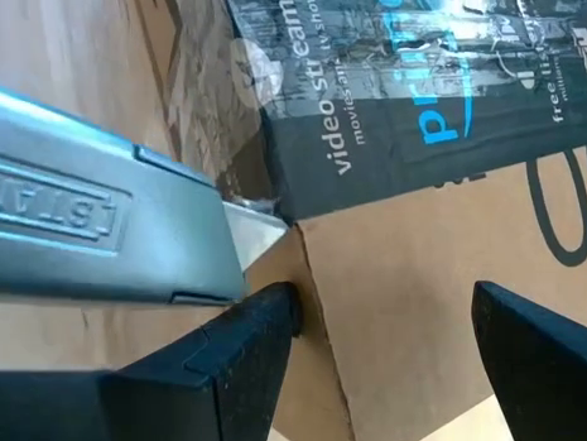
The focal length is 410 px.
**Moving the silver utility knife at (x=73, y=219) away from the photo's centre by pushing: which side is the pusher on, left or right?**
Right.

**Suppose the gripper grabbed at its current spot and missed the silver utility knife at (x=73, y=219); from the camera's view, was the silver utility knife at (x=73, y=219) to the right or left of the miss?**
Left.

